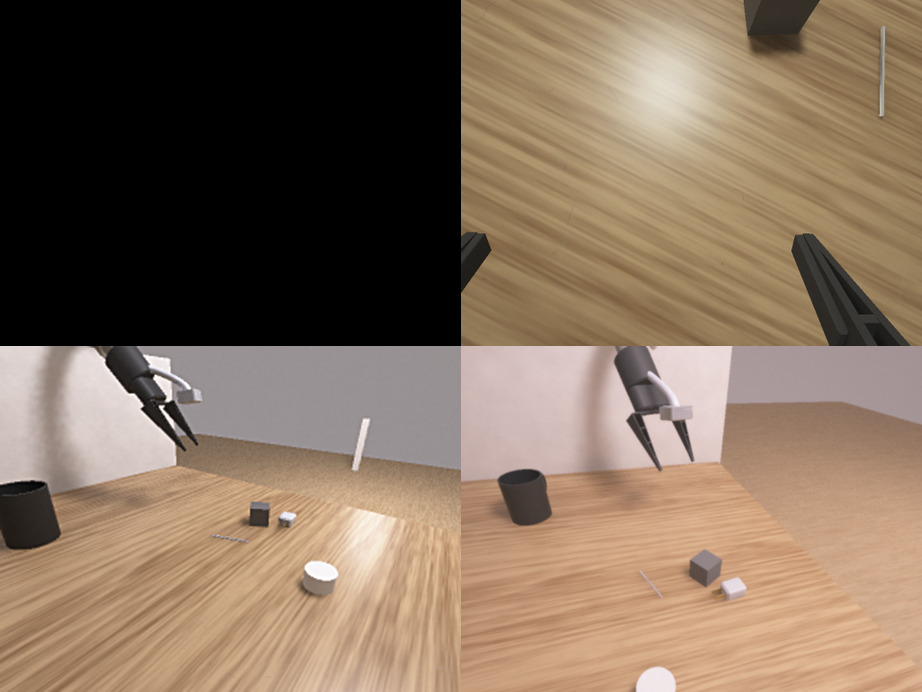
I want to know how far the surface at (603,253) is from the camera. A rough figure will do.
215 mm.
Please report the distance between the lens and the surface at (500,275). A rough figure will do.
209 mm.
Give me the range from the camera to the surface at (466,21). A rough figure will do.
236 mm.
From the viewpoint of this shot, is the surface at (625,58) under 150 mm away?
No.
